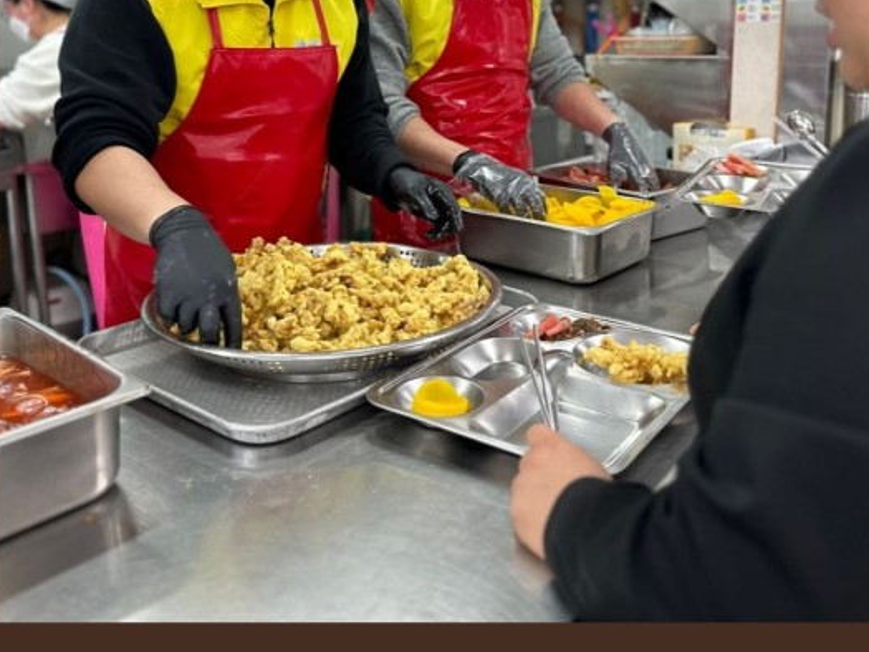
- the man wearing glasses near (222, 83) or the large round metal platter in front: The large round metal platter
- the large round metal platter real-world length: 0.44 m
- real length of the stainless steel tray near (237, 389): 0.58 m
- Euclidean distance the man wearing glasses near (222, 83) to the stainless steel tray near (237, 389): 0.57 m
